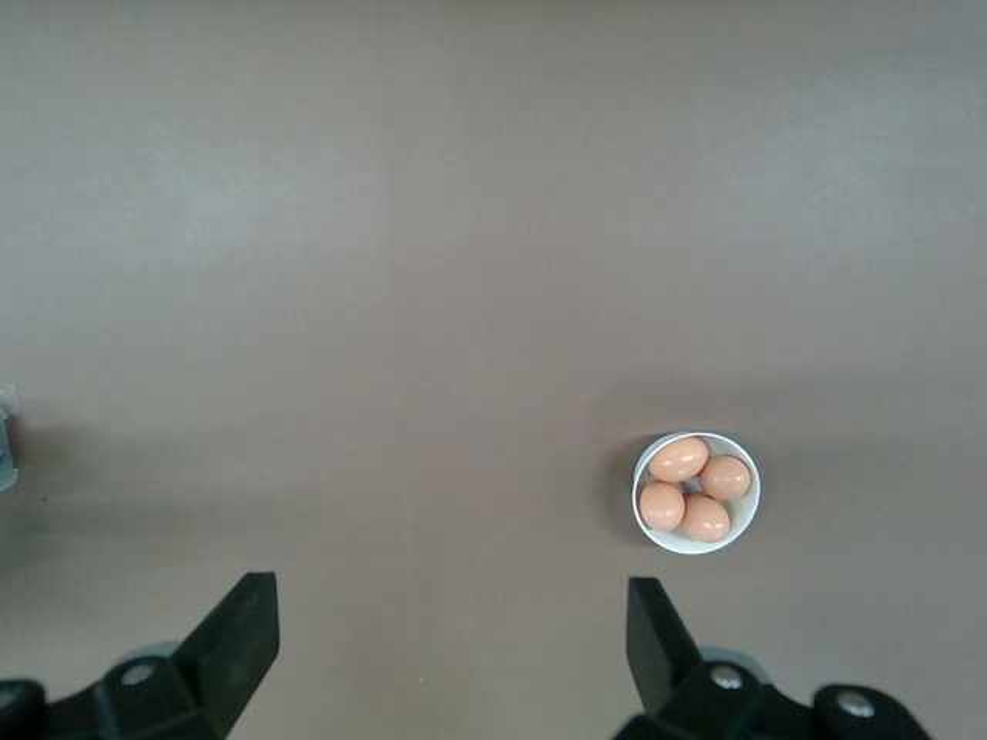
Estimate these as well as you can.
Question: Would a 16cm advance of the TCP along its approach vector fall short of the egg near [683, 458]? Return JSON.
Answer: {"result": true}

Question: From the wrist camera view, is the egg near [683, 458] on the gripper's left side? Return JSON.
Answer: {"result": false}

